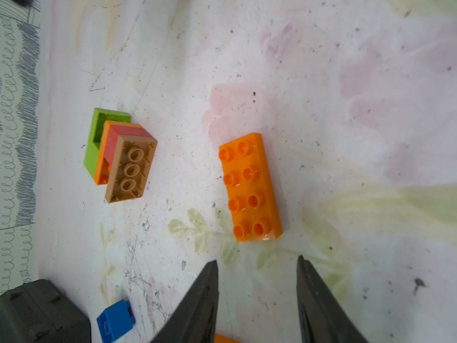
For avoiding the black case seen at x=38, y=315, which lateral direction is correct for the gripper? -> Right
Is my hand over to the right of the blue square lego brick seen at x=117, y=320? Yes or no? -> Yes
